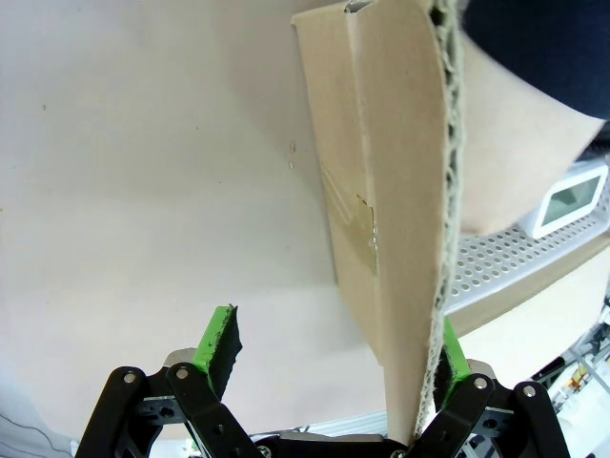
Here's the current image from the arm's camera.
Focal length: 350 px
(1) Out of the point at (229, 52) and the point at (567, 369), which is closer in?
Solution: Comparing how far the point at (229, 52) and the point at (567, 369) are from the camera, the nearer is the point at (229, 52).
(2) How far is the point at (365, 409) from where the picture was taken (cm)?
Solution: The range from the camera to the point at (365, 409) is 50.3 cm.
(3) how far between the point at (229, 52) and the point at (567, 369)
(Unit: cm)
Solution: Between the point at (229, 52) and the point at (567, 369), the distance is 194.3 cm.
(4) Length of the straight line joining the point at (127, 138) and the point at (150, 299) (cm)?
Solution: The distance of the point at (127, 138) from the point at (150, 299) is about 14.5 cm.
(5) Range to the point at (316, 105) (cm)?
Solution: In camera coordinates, the point at (316, 105) has a depth of 22.8 cm.
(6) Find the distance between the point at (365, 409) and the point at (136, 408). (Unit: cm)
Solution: The segment joining the point at (365, 409) and the point at (136, 408) has a length of 49.8 cm.
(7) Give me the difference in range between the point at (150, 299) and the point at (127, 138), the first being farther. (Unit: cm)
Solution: Depth-wise, the point at (150, 299) exceeds the point at (127, 138) by 7.0 cm.
